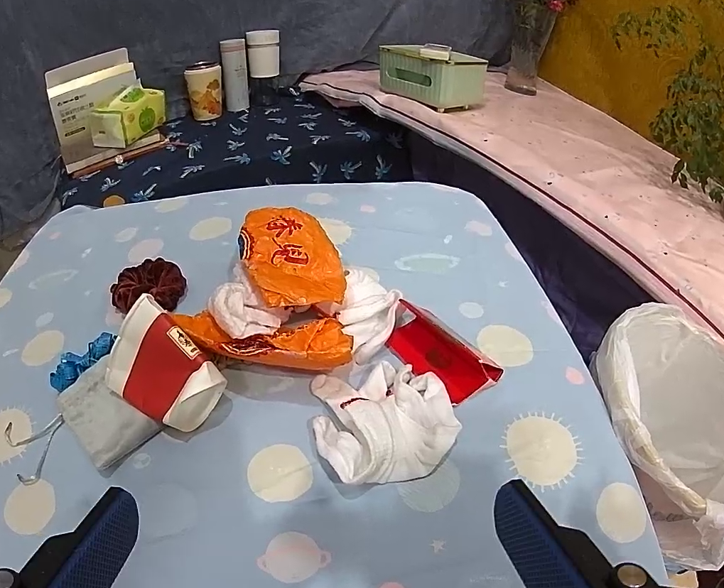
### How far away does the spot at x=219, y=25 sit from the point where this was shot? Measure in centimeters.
86.9 centimeters

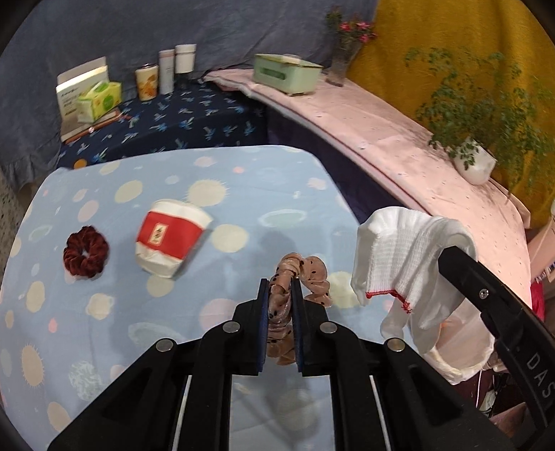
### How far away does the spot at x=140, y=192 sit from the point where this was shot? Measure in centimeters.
30.1 centimeters

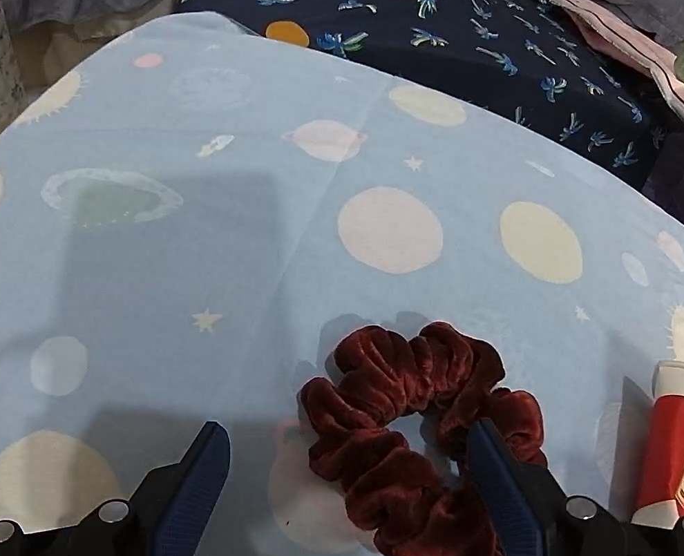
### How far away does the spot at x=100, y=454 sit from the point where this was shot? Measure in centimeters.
11.3 centimeters

